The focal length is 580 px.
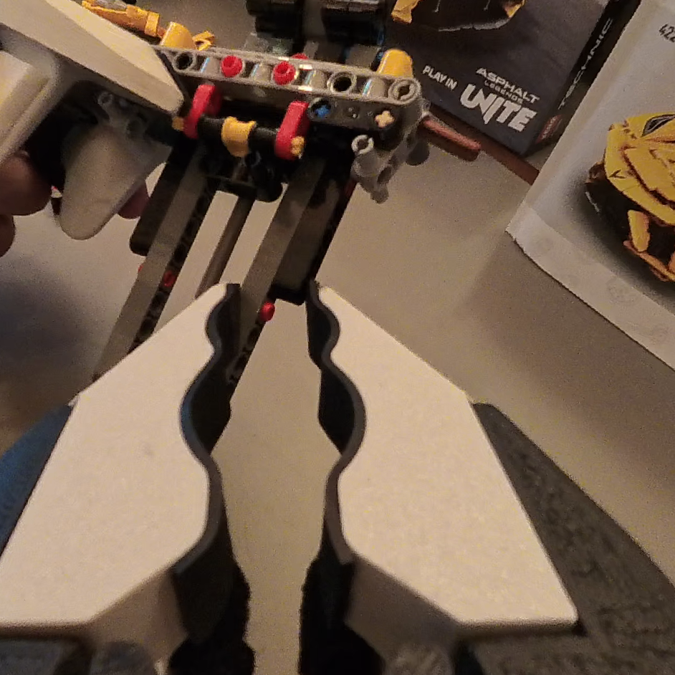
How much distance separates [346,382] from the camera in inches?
3.95

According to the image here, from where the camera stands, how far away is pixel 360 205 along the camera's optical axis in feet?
1.226

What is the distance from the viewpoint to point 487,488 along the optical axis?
8.2 centimetres

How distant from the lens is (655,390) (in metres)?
0.322

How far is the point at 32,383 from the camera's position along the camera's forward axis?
9.61 inches

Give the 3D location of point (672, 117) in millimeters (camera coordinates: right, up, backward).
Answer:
(155, 103, -292)

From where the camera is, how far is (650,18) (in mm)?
289

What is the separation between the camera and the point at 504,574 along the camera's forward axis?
7.0 cm

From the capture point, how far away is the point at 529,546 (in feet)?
0.242

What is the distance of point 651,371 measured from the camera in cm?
33.1
